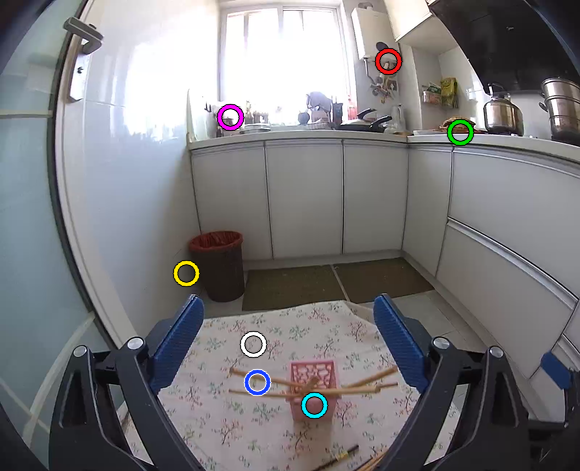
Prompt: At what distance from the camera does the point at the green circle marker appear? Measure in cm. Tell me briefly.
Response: That's 92.4 centimetres.

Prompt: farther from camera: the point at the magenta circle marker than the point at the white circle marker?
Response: yes

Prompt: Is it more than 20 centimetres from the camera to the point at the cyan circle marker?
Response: yes

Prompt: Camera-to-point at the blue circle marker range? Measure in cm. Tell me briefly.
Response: Roughly 37.5 centimetres from the viewpoint.

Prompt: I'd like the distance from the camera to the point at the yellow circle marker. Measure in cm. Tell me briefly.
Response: I'd say 97.7 centimetres.

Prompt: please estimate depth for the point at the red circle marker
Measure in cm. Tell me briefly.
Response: Approximately 123.7 centimetres.

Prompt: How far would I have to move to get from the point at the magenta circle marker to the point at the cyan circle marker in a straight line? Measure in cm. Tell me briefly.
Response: Roughly 176.0 centimetres in a straight line.

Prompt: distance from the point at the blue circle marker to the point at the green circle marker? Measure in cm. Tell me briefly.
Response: Just about 151.3 centimetres.

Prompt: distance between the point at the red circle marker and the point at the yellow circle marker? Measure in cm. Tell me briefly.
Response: Looks like 204.7 centimetres.

